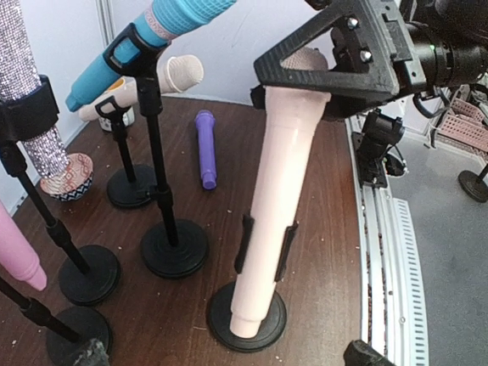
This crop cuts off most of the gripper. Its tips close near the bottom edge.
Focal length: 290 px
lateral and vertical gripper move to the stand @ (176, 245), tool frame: 81 millimeters to the left, 148 millimeters down
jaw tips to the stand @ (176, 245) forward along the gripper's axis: 326 millimeters
